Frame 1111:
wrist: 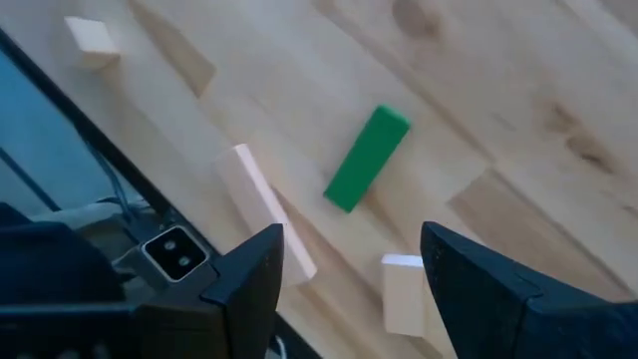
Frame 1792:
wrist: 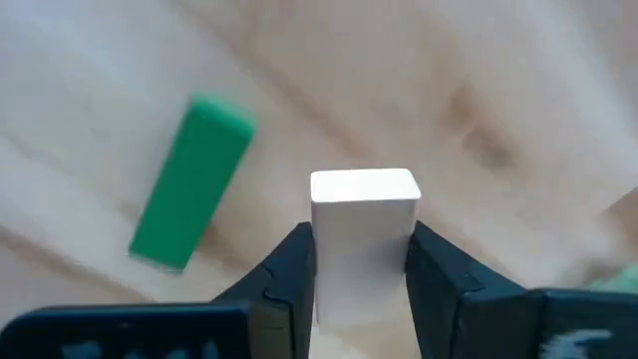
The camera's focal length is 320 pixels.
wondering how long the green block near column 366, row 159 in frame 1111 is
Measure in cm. Approx. 7.6 centimetres
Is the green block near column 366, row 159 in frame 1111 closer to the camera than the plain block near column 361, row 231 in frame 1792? No
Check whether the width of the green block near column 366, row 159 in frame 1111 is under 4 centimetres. Yes
